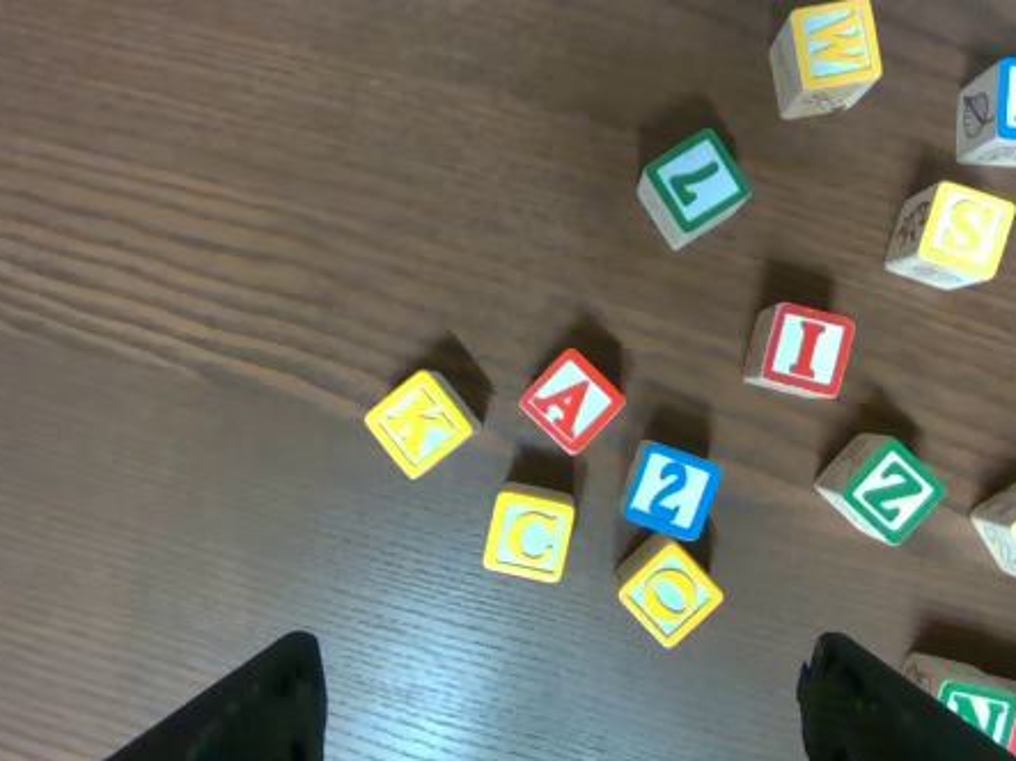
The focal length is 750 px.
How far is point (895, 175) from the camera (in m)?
0.30
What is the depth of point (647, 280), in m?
0.30
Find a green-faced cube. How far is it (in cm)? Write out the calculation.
Pixel: (693, 191)
Endpoints: (668, 151), (714, 222)
Apparent size = √((714 - 668)² + (222 - 151)²) = 85 px
Physical size ≈ 3.1 cm
Distance from the camera = focal length × physical size / apparent size = 750 × 3.1 / 85 = 27.4 cm
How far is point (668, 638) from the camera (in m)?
0.28
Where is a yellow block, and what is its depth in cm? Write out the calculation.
Pixel: (530, 535)
Endpoints: (520, 576), (539, 489)
Apparent size = √((539 - 520)² + (576 - 489)²) = 89 px
Physical size ≈ 3.3 cm
Distance from the camera = focal length × physical size / apparent size = 750 × 3.3 / 89 = 27.8 cm
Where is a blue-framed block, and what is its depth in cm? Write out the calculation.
Pixel: (657, 516)
Endpoints: (631, 478), (711, 506)
Apparent size = √((711 - 631)² + (506 - 478)²) = 85 px
Physical size ≈ 3.1 cm
Distance from the camera = focal length × physical size / apparent size = 750 × 3.1 / 85 = 27.4 cm
